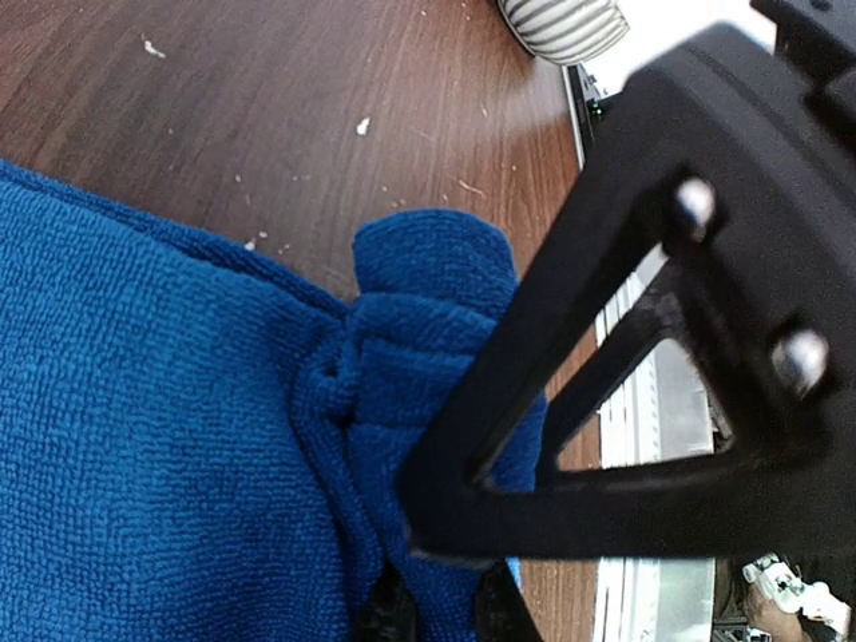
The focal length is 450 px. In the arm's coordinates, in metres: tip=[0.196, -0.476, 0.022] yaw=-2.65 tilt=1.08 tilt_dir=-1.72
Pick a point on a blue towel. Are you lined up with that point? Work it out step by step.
Blue towel: pixel (211, 420)
Where the gripper would land if lowered vertically: (410, 562)
Gap right in the image ≈ -0.052 m
Gap up in the image ≈ 0.028 m
Image right, in the arm's axes = (cos(yaw), sin(yaw)) = (cos(-2.65), sin(-2.65)) = (-0.882, -0.472)
Image up, in the arm's axes = (-sin(yaw), cos(yaw)) = (0.472, -0.882)
Move = gap right × image right + gap up × image up = -0.052 × (-0.882, -0.472) + 0.028 × (0.472, -0.882) = (0.059, 0.000) m
New position = tip + move = (0.196, -0.476) + (0.059, 0.000) = (0.255, -0.476) m
Length of the move = √(0.059² + 0.000²) = 0.059 m
Lined up (within 0.02 m)? 0.059 ≥ 0.02, so no
